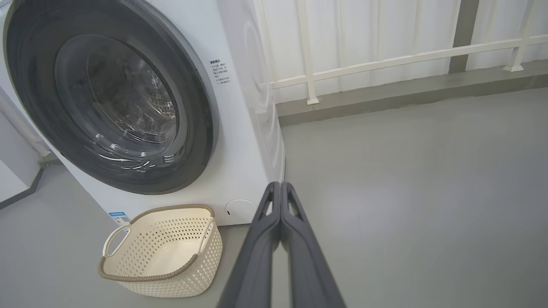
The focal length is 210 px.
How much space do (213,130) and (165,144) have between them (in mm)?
177

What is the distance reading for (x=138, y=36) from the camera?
1.188ft

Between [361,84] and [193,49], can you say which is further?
[361,84]

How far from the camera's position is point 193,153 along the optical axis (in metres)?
0.464

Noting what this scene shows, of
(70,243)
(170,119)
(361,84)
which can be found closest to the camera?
(170,119)

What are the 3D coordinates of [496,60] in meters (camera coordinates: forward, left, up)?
(1.111, -1.255, 0.518)

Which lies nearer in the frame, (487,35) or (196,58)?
(196,58)

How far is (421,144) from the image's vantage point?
2.680ft

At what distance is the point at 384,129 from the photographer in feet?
3.218

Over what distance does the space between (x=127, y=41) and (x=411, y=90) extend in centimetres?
129.5

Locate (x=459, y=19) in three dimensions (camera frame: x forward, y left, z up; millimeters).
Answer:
(1026, -954, 690)

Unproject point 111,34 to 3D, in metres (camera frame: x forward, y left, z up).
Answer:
(0.372, 0.299, 0.218)

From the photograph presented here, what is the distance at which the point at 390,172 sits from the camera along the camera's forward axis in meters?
0.721

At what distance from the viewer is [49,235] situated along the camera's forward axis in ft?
2.751

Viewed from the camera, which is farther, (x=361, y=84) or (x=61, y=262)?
(x=361, y=84)

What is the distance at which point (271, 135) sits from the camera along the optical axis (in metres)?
0.636

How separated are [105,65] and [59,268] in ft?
2.395

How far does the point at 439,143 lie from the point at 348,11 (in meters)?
0.760

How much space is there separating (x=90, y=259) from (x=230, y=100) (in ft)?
2.479

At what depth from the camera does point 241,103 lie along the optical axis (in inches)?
17.30

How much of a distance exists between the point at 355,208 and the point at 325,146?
39.5 centimetres

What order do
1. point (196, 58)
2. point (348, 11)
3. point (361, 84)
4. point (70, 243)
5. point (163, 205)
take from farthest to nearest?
point (361, 84), point (348, 11), point (70, 243), point (163, 205), point (196, 58)

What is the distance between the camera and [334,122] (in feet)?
3.831
